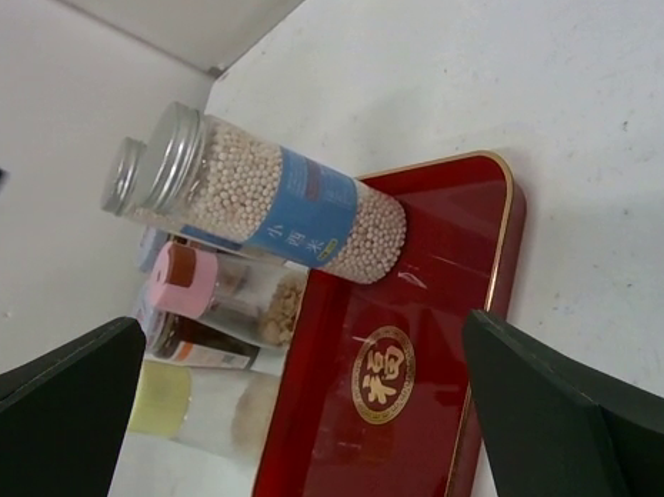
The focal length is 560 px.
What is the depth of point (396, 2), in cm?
44.5
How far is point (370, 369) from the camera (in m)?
0.329
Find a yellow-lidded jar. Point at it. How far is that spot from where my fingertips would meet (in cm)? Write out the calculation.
Where the fingertips would meet: pixel (301, 325), depth ≈ 14.9 cm
Yellow-lidded jar: pixel (164, 397), depth ≈ 35.0 cm
Forward = object depth - fingertip depth = 35.0 - 14.9 = 20.1 cm
Right of the fingertips ≈ -9.2 cm
Down from the fingertips ≈ 7.2 cm
Distance = sqrt(forward^2 + right^2 + down^2) = sqrt(20.1^2 + (-9.2)^2 + 7.2^2) = 23.2 cm
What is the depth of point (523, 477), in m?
0.105
